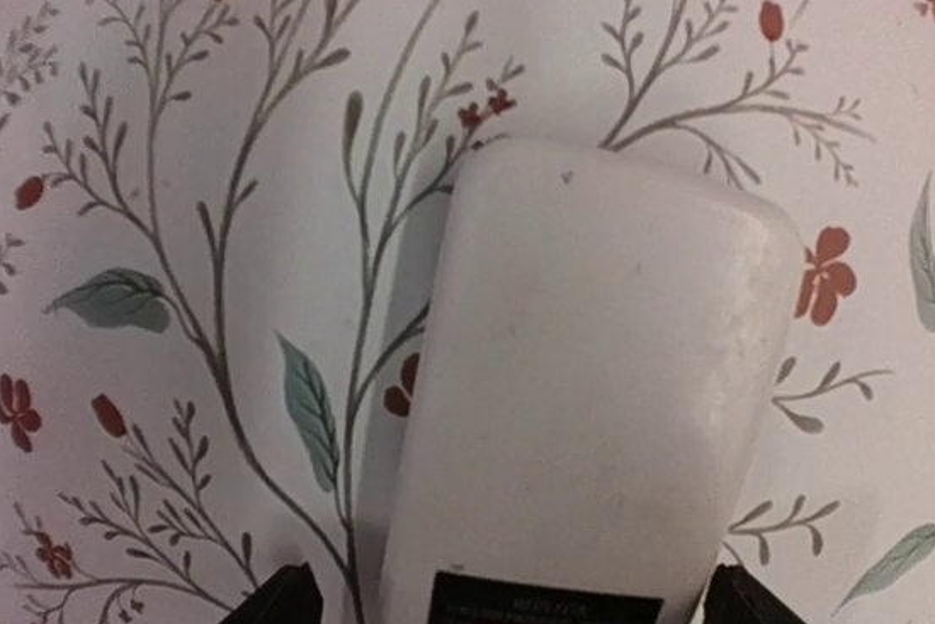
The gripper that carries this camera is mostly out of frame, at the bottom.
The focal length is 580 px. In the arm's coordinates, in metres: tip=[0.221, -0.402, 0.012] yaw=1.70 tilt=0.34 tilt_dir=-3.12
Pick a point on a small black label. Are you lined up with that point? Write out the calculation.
Small black label: at (487, 619)
Spot straight below the gripper: (511, 604)
Gap right in the image ≈ -0.004 m
Gap up in the image ≈ 0.003 m
Image right, in the arm's axes = (cos(yaw), sin(yaw)) = (cos(1.70), sin(1.70)) = (-0.129, 0.992)
Image up, in the arm's axes = (-sin(yaw), cos(yaw)) = (-0.992, -0.129)
Move = gap right × image right + gap up × image up = -0.004 × (-0.129, 0.992) + 0.003 × (-0.992, -0.129) = (-0.002, -0.004) m
Goal = tip + move = (0.221, -0.402) + (-0.002, -0.004) = (0.219, -0.406) m
Length of the move = √((-0.002)² + (-0.004)²) = 0.004 m
Lined up (within 0.02 m)? 0.004 < 0.02, so yes
